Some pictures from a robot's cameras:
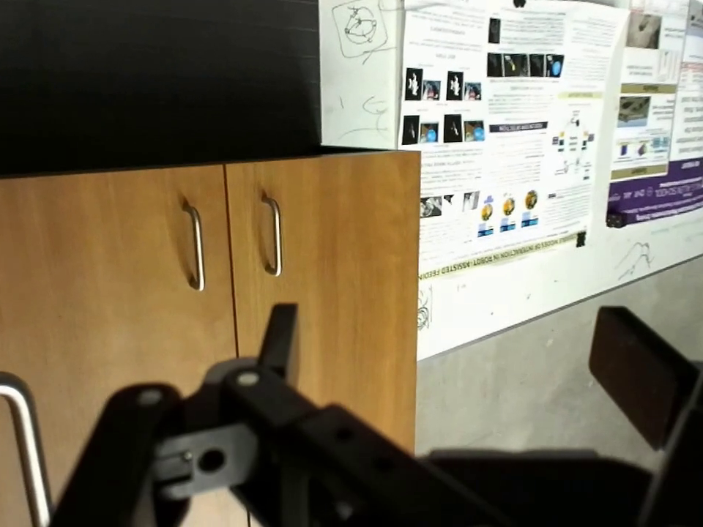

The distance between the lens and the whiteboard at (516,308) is 1.73 m.
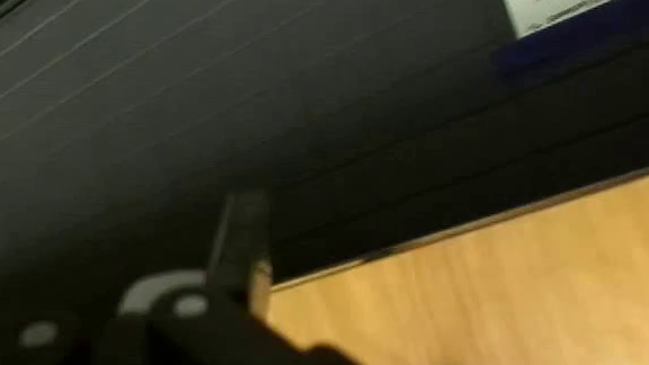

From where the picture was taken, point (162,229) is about 0.83 m away.
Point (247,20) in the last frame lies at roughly 0.77 m from the camera.
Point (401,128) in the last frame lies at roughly 0.69 m from the camera.
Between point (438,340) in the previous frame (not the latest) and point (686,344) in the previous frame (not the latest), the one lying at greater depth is point (686,344) in the previous frame (not the latest).
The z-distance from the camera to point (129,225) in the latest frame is 0.86 m.
